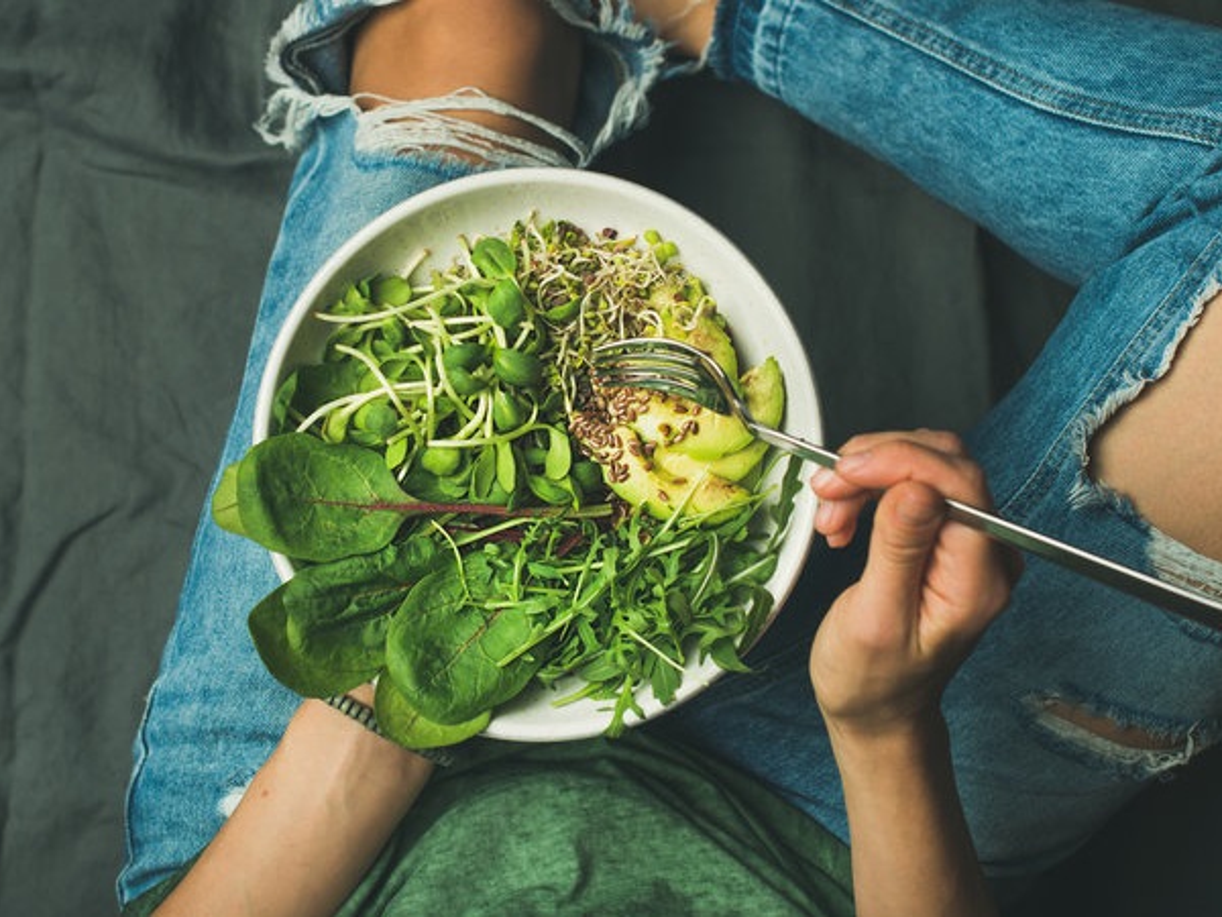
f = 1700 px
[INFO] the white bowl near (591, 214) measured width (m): 0.177
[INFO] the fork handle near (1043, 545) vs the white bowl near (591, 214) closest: fork handle
